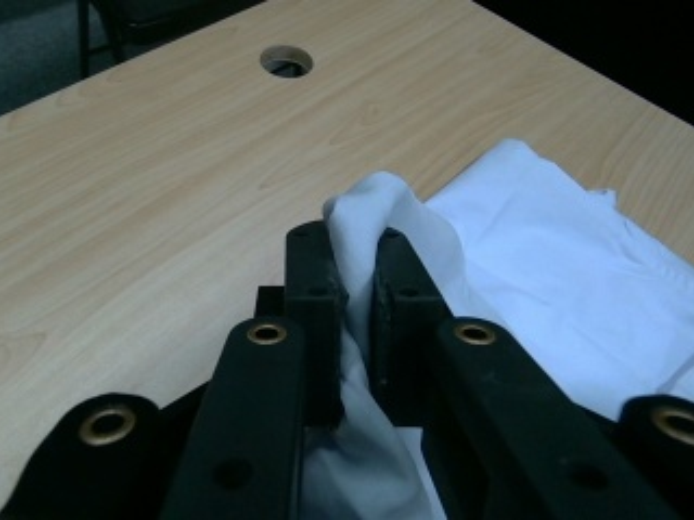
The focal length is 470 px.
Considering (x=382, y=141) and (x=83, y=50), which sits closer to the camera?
(x=382, y=141)

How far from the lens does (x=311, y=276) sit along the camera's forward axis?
8.5 cm

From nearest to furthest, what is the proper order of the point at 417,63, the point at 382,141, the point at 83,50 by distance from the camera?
1. the point at 382,141
2. the point at 417,63
3. the point at 83,50

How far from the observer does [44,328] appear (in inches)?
10.33

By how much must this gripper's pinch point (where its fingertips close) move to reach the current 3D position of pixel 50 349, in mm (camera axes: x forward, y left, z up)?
(143, 170, -45)

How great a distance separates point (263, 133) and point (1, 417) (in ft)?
0.87

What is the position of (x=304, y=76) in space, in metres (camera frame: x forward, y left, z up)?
(0.428, 0.039, 0.167)

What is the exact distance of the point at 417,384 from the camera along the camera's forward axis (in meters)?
0.08

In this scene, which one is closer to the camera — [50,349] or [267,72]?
[50,349]

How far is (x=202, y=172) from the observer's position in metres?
0.35

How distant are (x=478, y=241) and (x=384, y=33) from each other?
265mm

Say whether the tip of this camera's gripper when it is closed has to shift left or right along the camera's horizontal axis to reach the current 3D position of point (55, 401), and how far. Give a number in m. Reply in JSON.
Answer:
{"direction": "left", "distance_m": 0.159}

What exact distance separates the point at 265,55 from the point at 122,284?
10.48 inches

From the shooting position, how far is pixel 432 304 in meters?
0.08

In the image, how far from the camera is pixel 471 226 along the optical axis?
356 mm

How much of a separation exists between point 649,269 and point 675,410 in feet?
1.16

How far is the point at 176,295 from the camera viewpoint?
0.29 meters

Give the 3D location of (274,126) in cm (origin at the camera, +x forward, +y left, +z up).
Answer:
(38.7, 6.1, 11.1)

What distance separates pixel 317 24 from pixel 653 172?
343 mm

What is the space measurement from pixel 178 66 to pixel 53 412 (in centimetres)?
30.6

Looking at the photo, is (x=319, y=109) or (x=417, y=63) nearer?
(x=319, y=109)

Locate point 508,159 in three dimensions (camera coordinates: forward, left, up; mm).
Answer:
(394, -130, 82)

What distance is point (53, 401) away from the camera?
0.797 feet

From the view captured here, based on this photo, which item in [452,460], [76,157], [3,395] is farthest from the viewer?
[76,157]

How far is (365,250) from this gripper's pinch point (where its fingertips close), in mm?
23

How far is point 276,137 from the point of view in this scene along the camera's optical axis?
38.0 centimetres

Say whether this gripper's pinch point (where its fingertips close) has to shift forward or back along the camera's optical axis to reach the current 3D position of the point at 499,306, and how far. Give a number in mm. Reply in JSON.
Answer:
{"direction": "forward", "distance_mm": 205}
